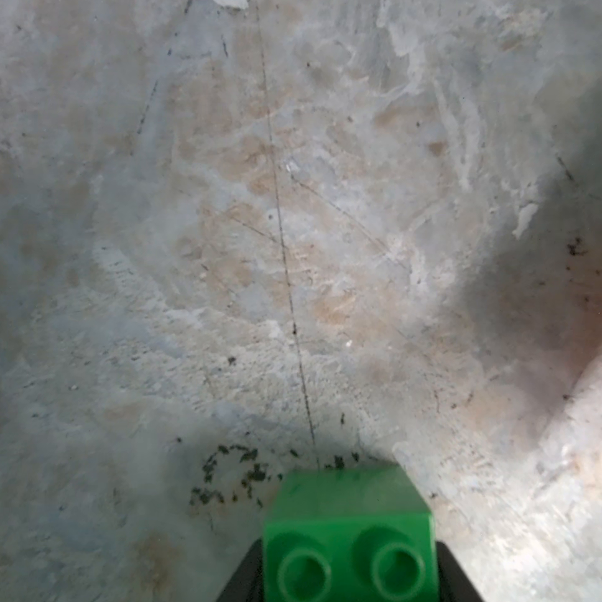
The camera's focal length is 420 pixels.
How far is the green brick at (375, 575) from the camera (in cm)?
7.7
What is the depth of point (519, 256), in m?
0.122
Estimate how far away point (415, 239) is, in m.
0.122
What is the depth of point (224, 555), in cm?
11.2
